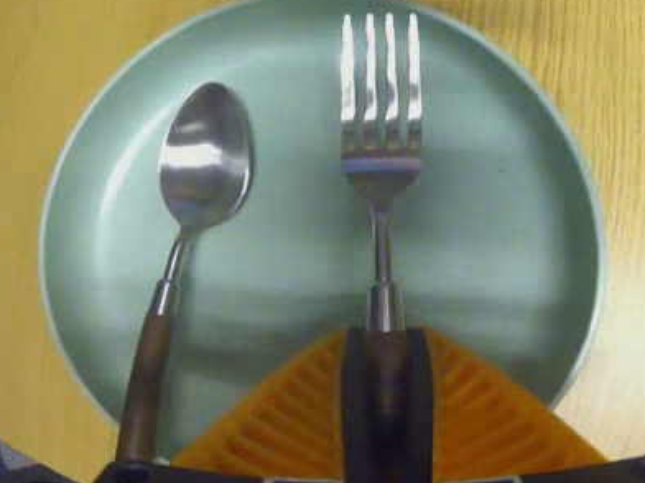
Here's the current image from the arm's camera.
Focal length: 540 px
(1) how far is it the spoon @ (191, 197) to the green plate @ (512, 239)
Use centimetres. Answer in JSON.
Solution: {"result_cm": 11.8}
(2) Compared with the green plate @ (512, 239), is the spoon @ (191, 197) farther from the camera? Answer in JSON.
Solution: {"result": true}
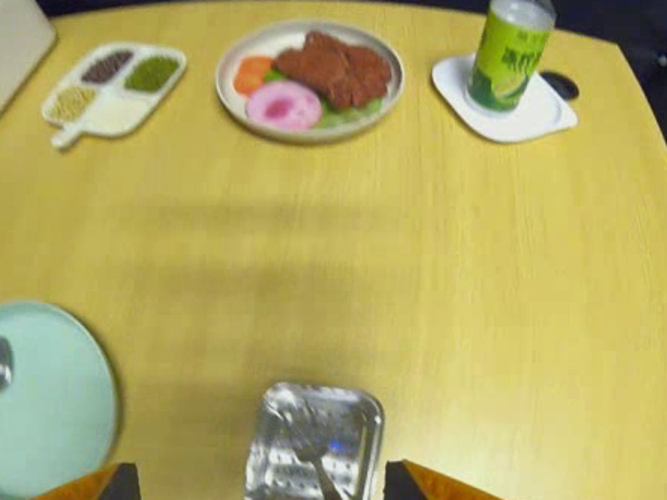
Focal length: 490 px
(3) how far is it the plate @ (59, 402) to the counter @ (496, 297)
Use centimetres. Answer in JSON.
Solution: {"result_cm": 39.0}
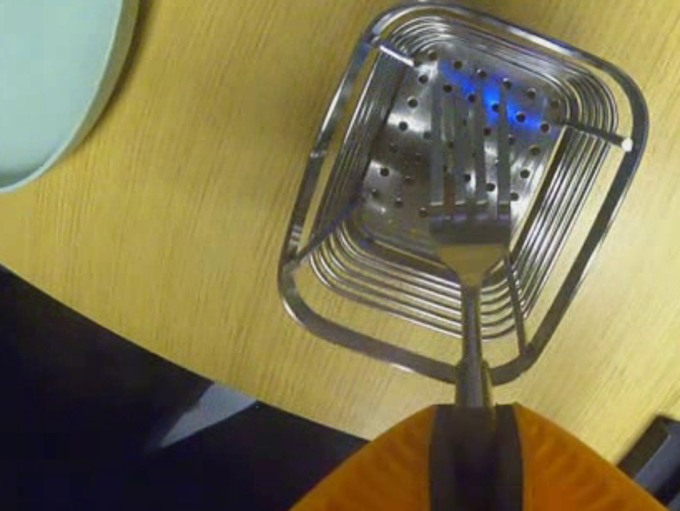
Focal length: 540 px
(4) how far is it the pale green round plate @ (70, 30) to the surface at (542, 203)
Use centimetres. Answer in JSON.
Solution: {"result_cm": 26.2}
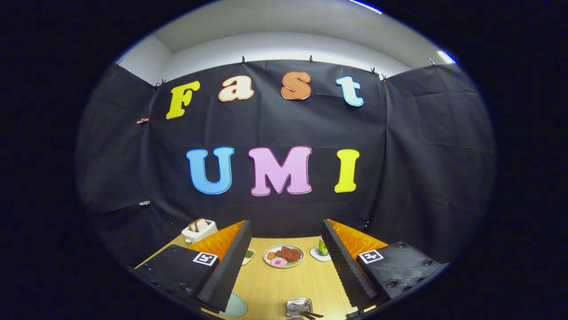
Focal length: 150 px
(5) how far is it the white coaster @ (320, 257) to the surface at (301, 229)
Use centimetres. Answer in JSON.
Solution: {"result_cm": 30.6}
